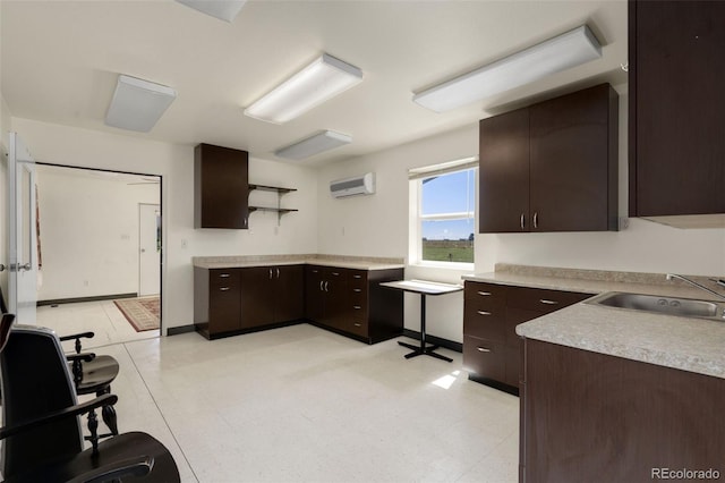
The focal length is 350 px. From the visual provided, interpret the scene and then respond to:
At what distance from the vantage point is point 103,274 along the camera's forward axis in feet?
22.4

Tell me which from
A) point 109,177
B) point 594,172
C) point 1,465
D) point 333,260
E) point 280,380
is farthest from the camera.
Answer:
point 109,177

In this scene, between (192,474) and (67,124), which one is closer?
(192,474)

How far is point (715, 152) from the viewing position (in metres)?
1.07

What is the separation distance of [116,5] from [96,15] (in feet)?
0.63

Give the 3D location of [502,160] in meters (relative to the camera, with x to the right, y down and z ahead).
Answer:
(1.26, -0.73, 3.15)

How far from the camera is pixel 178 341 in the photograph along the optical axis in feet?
13.9

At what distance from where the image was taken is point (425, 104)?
9.60 ft

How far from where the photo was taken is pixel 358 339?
4.32 metres

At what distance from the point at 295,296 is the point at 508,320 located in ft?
10.1

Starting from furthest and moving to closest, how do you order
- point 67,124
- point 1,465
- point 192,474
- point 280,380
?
point 67,124
point 280,380
point 192,474
point 1,465

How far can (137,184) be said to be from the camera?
711cm

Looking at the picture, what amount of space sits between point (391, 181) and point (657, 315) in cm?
355

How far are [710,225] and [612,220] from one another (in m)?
0.84

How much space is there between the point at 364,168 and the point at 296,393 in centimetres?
328

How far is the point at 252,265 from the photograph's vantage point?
4.56 meters

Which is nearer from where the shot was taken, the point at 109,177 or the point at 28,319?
the point at 28,319

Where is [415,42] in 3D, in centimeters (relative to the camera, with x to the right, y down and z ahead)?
(32, -122, 214)

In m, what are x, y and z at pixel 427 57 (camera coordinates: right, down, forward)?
(0.43, -1.22, 2.31)

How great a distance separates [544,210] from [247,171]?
146 inches

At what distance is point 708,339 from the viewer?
3.60ft

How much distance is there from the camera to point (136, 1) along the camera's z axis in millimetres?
1796

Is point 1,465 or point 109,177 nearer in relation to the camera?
point 1,465
